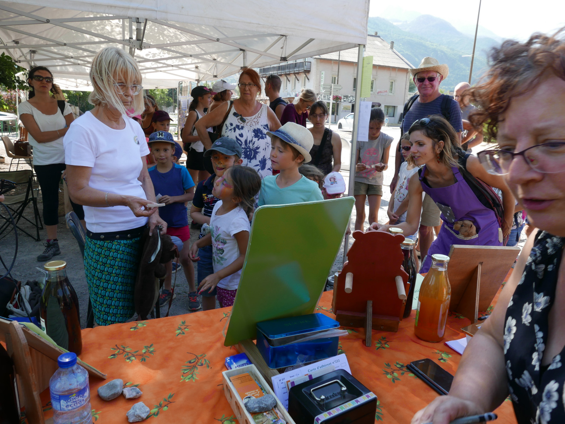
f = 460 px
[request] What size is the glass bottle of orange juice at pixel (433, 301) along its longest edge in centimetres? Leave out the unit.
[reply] 26
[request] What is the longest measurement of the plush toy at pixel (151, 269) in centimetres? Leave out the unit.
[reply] 35
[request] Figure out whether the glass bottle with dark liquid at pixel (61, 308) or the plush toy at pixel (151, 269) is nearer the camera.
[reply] glass bottle with dark liquid
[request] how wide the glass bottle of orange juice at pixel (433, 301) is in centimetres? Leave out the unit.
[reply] 9
